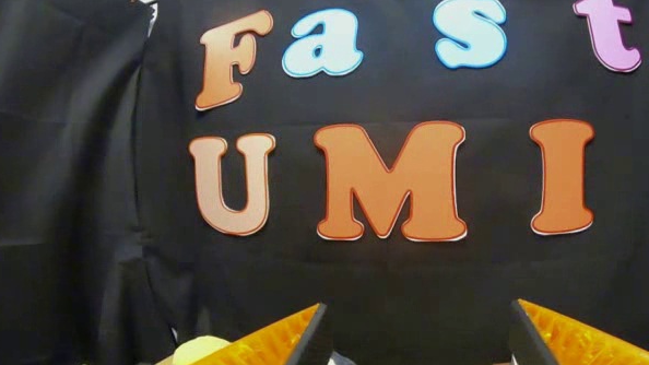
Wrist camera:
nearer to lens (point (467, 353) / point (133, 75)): point (467, 353)
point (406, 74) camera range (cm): 78.1
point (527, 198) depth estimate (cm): 68.1
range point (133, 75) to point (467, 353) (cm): 137.6
